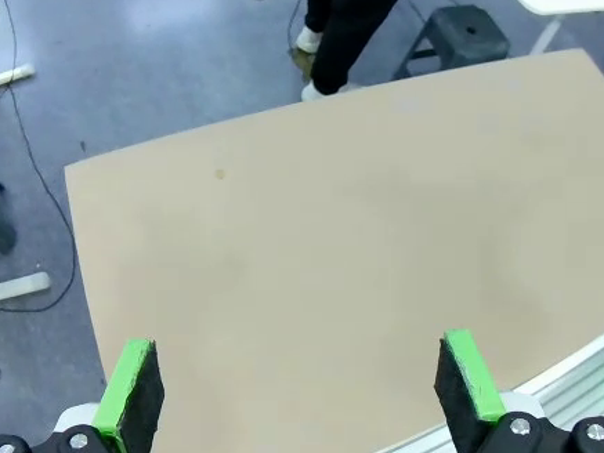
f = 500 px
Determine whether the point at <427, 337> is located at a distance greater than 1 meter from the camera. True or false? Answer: false
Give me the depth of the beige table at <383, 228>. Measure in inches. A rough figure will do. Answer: 32
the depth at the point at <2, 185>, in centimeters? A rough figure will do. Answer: 172
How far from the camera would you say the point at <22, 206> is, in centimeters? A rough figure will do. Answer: 169
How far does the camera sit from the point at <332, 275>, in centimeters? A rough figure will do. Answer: 77
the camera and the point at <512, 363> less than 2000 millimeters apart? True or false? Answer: true
